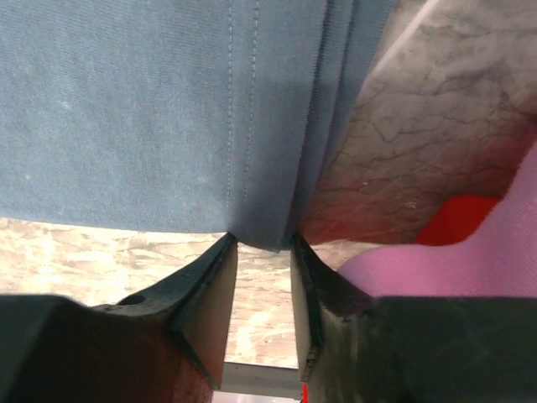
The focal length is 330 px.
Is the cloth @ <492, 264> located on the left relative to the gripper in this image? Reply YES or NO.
NO.

